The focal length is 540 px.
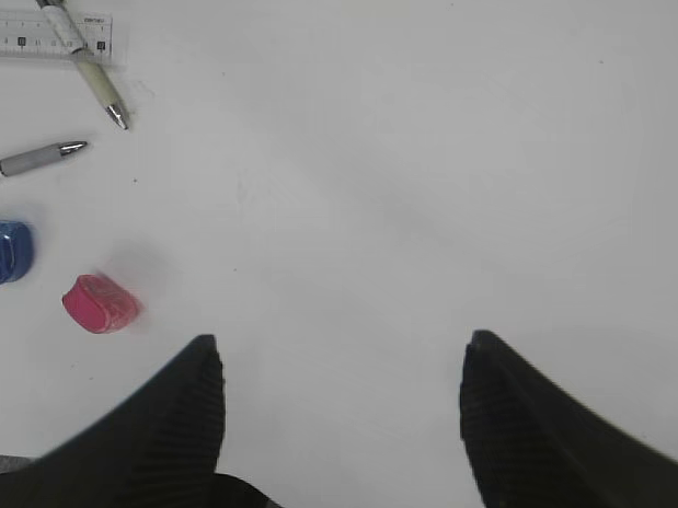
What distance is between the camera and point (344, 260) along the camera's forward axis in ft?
1.145

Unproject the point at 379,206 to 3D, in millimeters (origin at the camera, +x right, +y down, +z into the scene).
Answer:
(26, -31, 345)

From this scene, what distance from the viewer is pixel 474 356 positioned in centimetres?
10.8

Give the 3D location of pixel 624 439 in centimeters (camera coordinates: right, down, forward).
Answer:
(4.1, 2.6, 7.8)

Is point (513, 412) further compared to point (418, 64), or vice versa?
point (418, 64)

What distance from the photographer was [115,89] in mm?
344

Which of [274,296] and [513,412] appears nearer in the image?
[513,412]

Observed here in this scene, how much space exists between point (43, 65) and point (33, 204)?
0.293 ft

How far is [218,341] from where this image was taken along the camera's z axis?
357 millimetres

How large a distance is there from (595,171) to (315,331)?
0.204 metres

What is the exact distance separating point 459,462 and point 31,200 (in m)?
0.328

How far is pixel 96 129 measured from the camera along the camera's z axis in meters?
0.347

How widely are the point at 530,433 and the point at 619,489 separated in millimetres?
19

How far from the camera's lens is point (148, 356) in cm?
36.0

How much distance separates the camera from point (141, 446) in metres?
0.077

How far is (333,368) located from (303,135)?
153 mm

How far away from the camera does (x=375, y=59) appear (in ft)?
1.101

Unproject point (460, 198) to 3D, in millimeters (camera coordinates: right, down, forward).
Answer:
(78, -35, 342)

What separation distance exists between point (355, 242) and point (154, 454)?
0.891 feet

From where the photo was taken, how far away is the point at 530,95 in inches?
13.13

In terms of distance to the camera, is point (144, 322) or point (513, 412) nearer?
point (513, 412)
